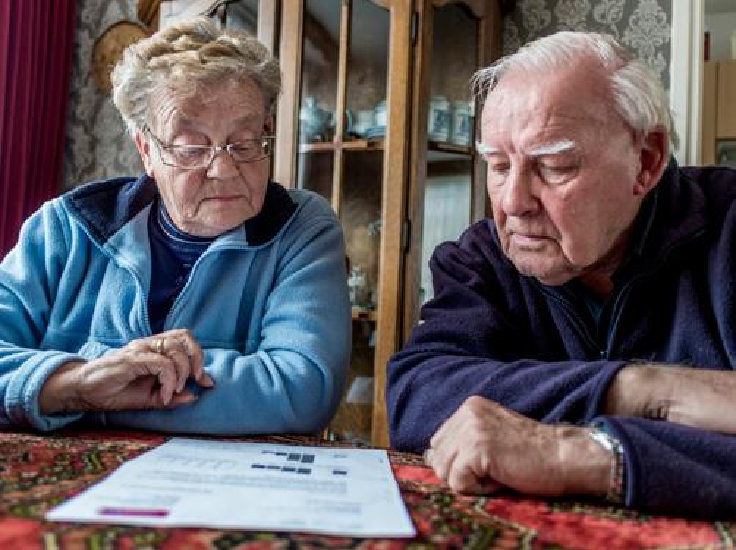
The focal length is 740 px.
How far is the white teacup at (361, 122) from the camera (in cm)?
223.8
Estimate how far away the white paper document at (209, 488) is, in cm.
68.4
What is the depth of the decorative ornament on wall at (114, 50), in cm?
312.1
